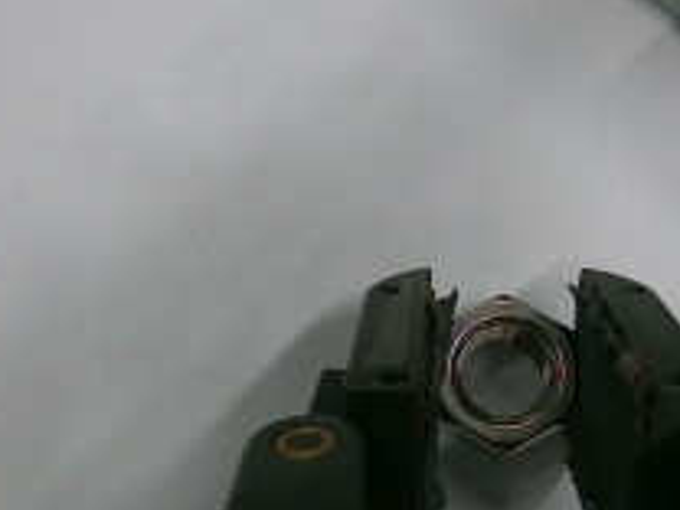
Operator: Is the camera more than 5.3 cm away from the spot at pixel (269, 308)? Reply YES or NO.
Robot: YES.
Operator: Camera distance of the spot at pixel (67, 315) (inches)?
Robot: It's about 4.8 in away.
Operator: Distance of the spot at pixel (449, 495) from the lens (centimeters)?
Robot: 10.5 cm, roughly.
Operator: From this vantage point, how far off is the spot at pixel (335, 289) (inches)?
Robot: It's about 4.7 in away.
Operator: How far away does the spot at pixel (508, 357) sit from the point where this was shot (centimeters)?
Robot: The spot at pixel (508, 357) sits about 10.2 cm away.
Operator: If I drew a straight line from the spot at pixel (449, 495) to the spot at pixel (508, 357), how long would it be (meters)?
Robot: Straight line: 0.023 m.
